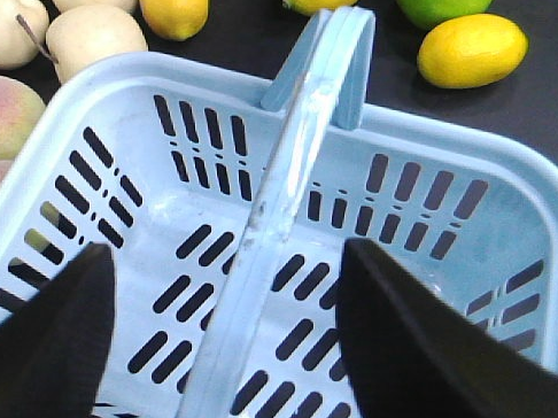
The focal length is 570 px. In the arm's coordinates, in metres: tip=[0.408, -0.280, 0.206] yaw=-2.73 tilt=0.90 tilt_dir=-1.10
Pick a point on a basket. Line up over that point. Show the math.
Basket: pixel (146, 159)
Going straight down, the gripper lands at: (236, 324)
Error right in the picture ≈ -0.069 m
Error up in the picture ≈ 0.151 m
Picture right, in the arm's axes = (cos(yaw), sin(yaw)) = (cos(-2.73), sin(-2.73)) = (-0.916, -0.400)
Picture up, in the arm's axes = (-sin(yaw), cos(yaw)) = (0.400, -0.916)
Move = error right · picture right + error up · picture up = -0.069 · (-0.916, -0.400) + 0.151 · (0.400, -0.916) = (0.124, -0.111) m
New position = tip + move = (0.408, -0.280) + (0.124, -0.111) = (0.532, -0.391) m
Length of the move = √(0.124² + (-0.111)²) = 0.166 m
Lined up to begin with (within 0.02 m)? 0.166 ≥ 0.02, so no
